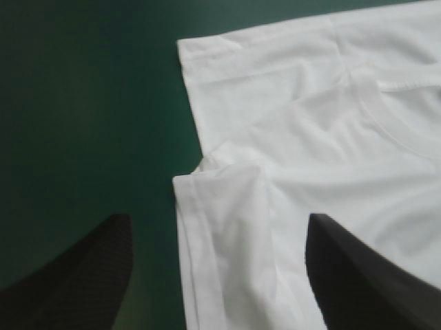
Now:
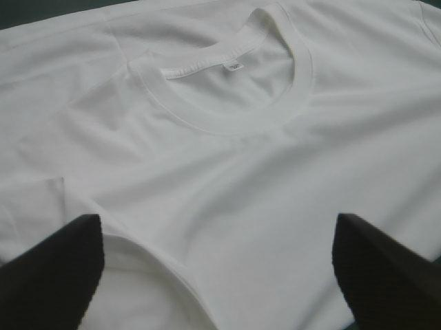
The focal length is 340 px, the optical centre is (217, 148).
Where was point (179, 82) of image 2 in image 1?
[392, 96]
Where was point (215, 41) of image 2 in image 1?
[434, 60]
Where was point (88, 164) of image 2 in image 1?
[300, 156]
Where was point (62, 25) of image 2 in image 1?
[294, 28]
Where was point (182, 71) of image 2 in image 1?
[397, 85]
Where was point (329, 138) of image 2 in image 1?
out of view
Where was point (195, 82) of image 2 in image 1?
[407, 98]
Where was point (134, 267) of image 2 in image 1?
hidden
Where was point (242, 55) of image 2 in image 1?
out of view
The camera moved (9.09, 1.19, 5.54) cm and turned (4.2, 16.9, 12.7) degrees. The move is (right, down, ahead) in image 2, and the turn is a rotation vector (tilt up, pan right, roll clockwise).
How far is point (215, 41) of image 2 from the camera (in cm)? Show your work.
Match in image 1: (434, 60)
Lens distortion: small
Corrected for the turn = (434, 60) rotated by (-4.2, -16.9, -12.7) degrees = (293, 66)
Disparity in x = 293 − 215 = 78 px
Pixels from centre = 293 − 217 = 76 px
Depth = (focal length × move right − pixels from centre × move ahead) ÷ disparity = (340 × 9.09 − 76 × 5.54) ÷ 78 = (3090.6 − 421.04) ÷ 78 = 2669.56 ÷ 78 = 34.2 cm
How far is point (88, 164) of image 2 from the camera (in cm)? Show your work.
Match in image 1: (300, 156)
Lens distortion: small
Corrected for the turn = (300, 156) rotated by (-4.2, -16.9, -12.7) degrees = (201, 173)
Disparity in x = 201 − 88 = 113 px
Pixels from centre = 201 − 217 = -16 px
Depth = (focal length × move right − pixels from centre × move ahead) ÷ disparity = (340 × 9.09 − (-16) × 5.54) ÷ 113 = (3090.6 − (-88.64)) ÷ 113 = 3179.24 ÷ 113 = 28.1 cm
